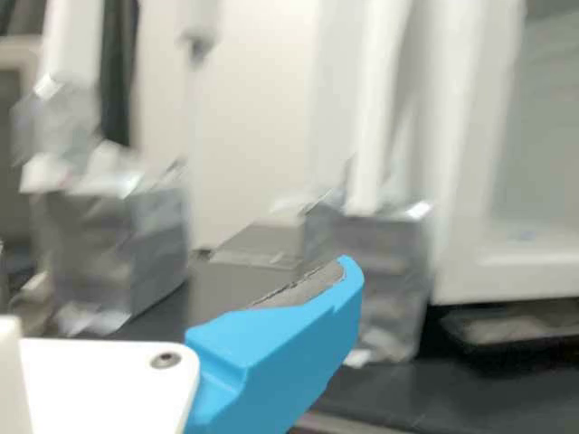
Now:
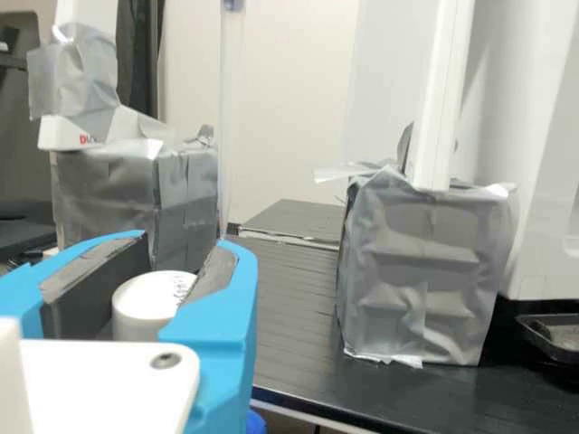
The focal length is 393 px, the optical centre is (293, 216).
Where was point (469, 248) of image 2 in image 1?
[396, 261]
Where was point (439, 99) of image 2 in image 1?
[363, 142]
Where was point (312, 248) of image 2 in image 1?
[278, 267]
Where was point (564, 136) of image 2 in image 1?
[465, 169]
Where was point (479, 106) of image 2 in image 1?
[405, 143]
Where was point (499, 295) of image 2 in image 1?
[427, 301]
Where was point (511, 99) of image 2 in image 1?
[426, 138]
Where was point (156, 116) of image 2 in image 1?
[130, 144]
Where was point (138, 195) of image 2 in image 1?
[114, 227]
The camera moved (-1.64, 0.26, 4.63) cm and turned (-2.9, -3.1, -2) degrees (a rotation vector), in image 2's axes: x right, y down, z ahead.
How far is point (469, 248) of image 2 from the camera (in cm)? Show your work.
Same point in image 1: (396, 261)
Lens distortion: small
Without the rotation = (396, 261) rotated by (2.9, 3.1, 2) degrees = (417, 245)
Parallax in x = 417 - 469 = -52 px
Pixels from centre = 417 - 293 = 124 px
Depth = (focal length * move right - pixels from centre * move ahead) / parallax = (393 * (-1.64) - 124 * 4.63) / (-52) = (-644.52 - 574.12) / (-52) = -1218.64 / (-52) = 23.4 cm
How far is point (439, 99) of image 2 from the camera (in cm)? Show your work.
Same point in image 1: (363, 142)
Lens distortion: small
Without the rotation = (363, 142) rotated by (2.9, 3.1, 2) degrees = (389, 123)
Parallax in x = 389 - 439 = -50 px
Pixels from centre = 389 - 293 = 96 px
Depth = (focal length * move right - pixels from centre * move ahead) / parallax = (393 * (-1.64) - 96 * 4.63) / (-50) = (-644.52 - 444.48) / (-50) = -1089 / (-50) = 21.8 cm
